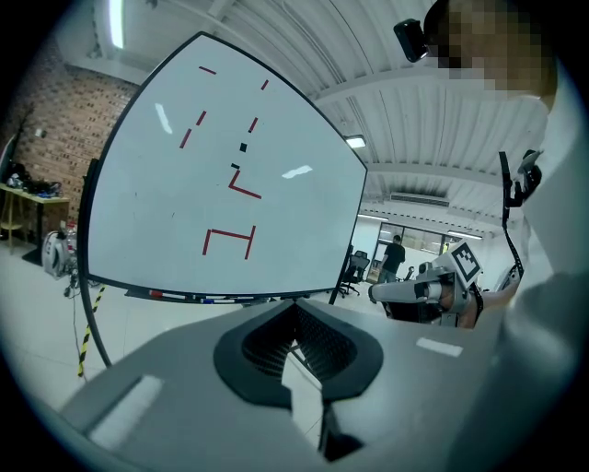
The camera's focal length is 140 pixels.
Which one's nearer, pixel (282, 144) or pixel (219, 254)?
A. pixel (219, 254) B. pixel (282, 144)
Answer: A. pixel (219, 254)
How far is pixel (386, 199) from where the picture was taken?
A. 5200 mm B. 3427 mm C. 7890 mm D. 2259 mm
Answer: B. 3427 mm
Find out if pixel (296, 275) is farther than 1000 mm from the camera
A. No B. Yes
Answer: A. No
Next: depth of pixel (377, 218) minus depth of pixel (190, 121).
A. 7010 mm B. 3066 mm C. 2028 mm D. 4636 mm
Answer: D. 4636 mm
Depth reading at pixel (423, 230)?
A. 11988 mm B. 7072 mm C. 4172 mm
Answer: C. 4172 mm
